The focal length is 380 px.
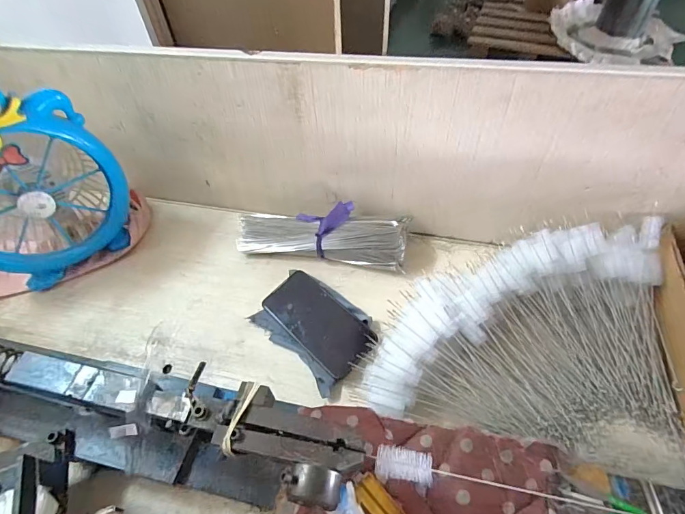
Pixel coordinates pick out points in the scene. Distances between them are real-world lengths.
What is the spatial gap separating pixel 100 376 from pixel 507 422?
414 mm

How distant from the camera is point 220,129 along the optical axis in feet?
1.85

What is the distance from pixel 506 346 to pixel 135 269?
22.06 inches

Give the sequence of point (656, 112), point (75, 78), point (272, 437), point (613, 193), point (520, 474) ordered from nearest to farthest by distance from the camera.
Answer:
1. point (272, 437)
2. point (520, 474)
3. point (656, 112)
4. point (613, 193)
5. point (75, 78)

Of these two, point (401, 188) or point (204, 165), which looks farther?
point (204, 165)

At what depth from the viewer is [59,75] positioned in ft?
1.80

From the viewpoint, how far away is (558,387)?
449 millimetres

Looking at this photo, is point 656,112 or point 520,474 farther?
point 656,112

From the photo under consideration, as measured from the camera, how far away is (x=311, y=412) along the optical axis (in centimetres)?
37.7

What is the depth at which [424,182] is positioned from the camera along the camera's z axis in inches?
21.72

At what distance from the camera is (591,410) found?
0.44 meters

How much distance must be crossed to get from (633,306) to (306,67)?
19.48 inches

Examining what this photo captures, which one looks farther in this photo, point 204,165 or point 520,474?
point 204,165

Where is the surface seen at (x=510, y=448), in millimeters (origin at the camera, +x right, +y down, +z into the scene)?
(163, 186, 371)

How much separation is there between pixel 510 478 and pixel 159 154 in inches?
25.60

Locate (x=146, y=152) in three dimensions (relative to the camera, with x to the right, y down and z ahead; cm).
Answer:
(-32.3, -17.3, 63.0)

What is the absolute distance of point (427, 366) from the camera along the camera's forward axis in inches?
17.02

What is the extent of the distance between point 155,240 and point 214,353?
252 mm

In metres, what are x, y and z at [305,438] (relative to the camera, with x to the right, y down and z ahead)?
(-0.028, 0.138, 0.291)

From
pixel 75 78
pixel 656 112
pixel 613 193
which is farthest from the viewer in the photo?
pixel 75 78

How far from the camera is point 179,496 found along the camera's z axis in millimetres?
414

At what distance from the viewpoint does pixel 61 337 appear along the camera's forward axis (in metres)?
0.55

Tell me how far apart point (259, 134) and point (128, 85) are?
0.620 ft
